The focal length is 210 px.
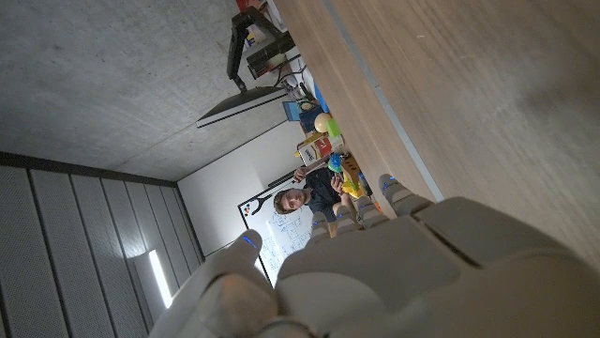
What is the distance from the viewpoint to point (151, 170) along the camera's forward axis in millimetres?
2033

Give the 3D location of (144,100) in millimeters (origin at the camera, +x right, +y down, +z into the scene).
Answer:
(-974, -450, 1296)

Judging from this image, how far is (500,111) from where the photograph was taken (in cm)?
13.7

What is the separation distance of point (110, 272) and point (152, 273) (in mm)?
246

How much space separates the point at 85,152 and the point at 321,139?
170.1 cm

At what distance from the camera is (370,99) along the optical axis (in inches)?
12.03

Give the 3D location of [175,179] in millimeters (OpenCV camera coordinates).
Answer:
(-1491, 4, 2473)

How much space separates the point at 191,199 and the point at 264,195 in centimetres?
96.1

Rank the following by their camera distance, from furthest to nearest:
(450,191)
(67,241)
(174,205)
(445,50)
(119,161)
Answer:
1. (174,205)
2. (119,161)
3. (67,241)
4. (450,191)
5. (445,50)

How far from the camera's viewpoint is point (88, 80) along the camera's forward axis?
3.384ft

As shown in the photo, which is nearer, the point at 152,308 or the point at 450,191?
the point at 450,191

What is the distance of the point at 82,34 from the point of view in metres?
0.857

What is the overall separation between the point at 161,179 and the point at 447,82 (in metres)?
2.686

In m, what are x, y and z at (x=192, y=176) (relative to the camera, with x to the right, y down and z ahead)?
(-1.302, -0.038, 2.497)

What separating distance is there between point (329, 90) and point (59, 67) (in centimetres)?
125.4

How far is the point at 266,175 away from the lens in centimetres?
243.0

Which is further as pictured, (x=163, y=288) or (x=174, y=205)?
(x=174, y=205)

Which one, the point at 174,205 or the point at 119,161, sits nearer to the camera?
the point at 119,161

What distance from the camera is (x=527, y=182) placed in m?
0.142

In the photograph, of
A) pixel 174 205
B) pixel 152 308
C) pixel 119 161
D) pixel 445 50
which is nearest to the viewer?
pixel 445 50

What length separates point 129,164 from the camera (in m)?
1.793

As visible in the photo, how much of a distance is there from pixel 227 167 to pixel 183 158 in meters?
0.491

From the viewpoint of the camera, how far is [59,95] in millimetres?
1030
